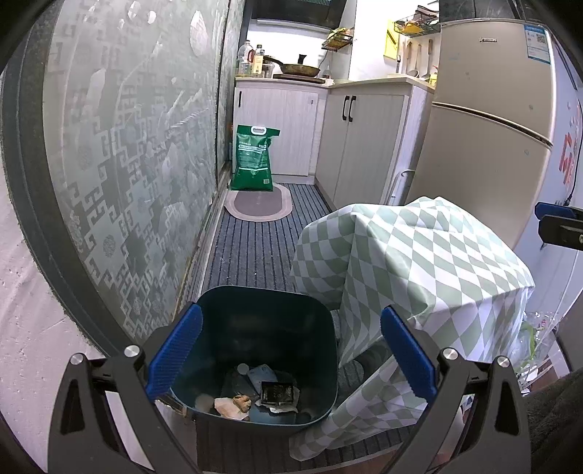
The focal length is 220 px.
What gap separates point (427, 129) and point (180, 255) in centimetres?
79.1

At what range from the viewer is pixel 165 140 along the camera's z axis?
371mm

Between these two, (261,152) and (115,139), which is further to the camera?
(261,152)

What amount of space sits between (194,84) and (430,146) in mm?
701

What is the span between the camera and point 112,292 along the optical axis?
0.218 m

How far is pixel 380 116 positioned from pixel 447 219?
56.4 centimetres

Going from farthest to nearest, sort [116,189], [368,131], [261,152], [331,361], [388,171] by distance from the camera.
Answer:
[261,152] → [368,131] → [388,171] → [331,361] → [116,189]

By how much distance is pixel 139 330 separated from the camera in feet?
0.913

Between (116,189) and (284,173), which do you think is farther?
(284,173)

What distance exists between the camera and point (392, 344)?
9.2cm

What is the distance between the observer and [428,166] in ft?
1.793

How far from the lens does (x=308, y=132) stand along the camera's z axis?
4.460ft

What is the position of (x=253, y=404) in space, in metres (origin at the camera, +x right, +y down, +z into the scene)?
(-0.083, 0.381, 0.419)

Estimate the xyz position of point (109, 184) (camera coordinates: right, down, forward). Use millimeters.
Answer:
(-226, -72, 207)

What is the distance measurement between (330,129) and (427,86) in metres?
0.773

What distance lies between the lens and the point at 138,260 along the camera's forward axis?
29.8 centimetres

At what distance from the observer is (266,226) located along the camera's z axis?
3.516ft

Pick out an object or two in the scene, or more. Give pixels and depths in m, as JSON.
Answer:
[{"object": "trash bin", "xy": [255, 350], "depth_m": 0.459}, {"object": "dark wrapper", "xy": [277, 393], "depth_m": 0.427}]
